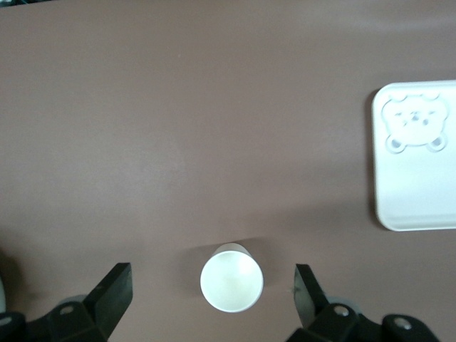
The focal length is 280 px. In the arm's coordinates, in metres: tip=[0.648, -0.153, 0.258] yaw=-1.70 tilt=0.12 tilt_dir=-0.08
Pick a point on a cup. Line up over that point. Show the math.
Cup: pixel (241, 291)
Going straight down, the gripper lands at: (225, 219)
Error right in the picture: about 0.020 m
Error up in the picture: about -0.080 m
Picture right, in the arm's axes = (cos(yaw), sin(yaw)) = (cos(-1.70), sin(-1.70)) = (-0.129, -0.992)
Picture up, in the arm's axes = (-sin(yaw), cos(yaw)) = (0.992, -0.129)
Move = error right * picture right + error up * picture up = 0.020 * (-0.129, -0.992) + (-0.080) * (0.992, -0.129) = (-0.082, -0.010) m
Target = tip + move = (0.648, -0.153) + (-0.082, -0.010) = (0.566, -0.163) m
Length of the move = sqrt((-0.082)^2 + (-0.010)^2) = 0.083 m
Lined up to begin with (within 0.02 m)? 0.083 >= 0.02, so no
